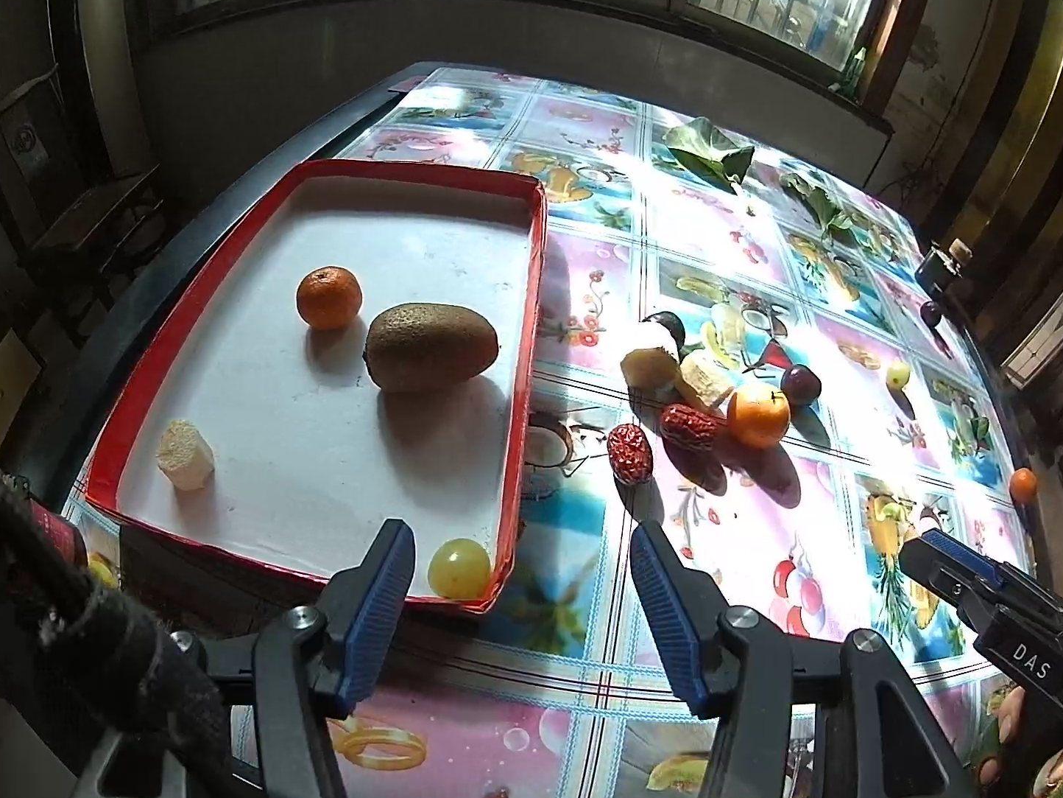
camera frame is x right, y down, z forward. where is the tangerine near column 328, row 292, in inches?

(-3.9, -2.4, 8.3)

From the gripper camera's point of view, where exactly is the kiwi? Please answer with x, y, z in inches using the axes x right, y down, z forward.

(-1.7, -1.1, 7.3)

